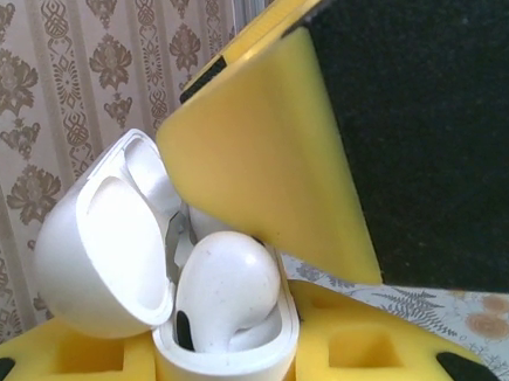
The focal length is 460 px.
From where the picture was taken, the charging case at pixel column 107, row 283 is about 5 centimeters away.
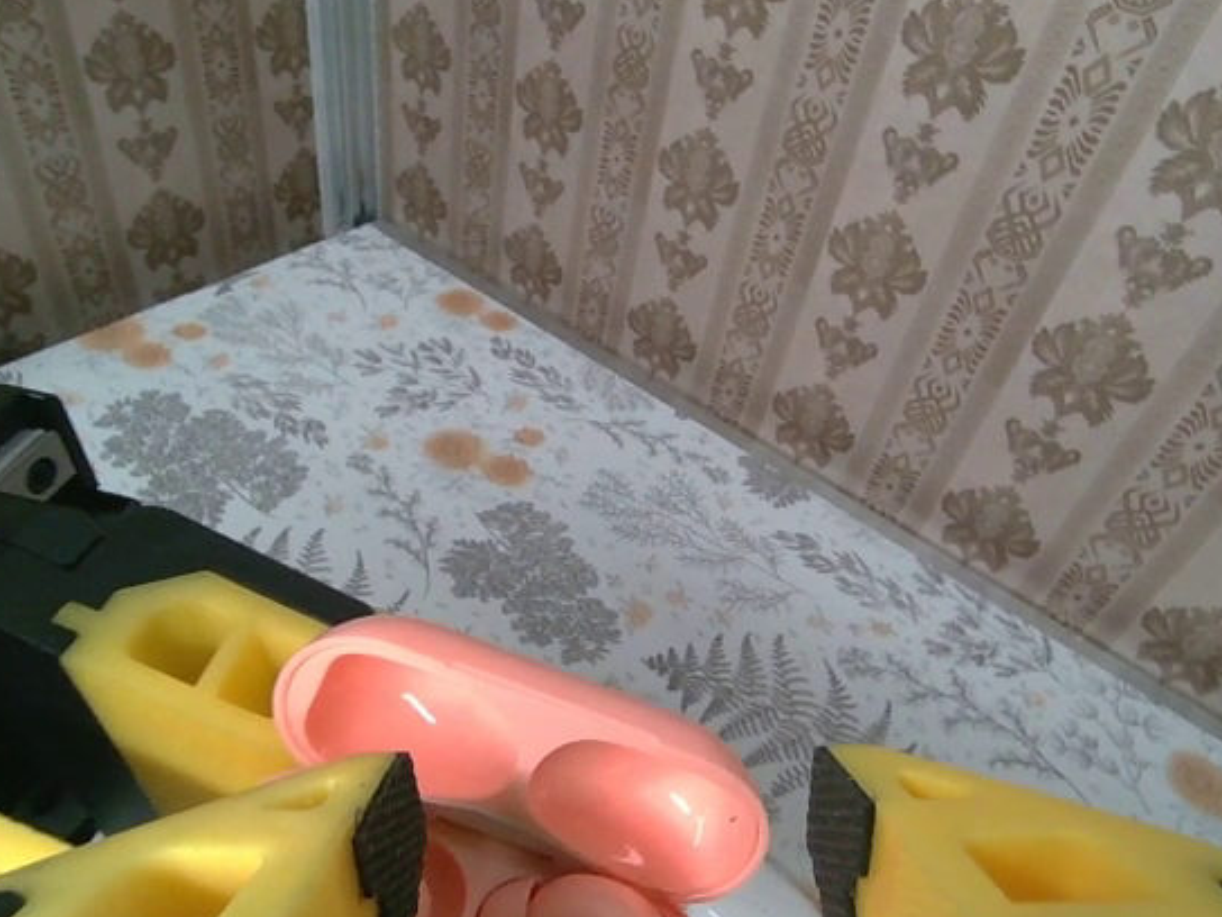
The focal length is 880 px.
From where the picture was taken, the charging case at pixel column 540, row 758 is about 10 centimeters away.
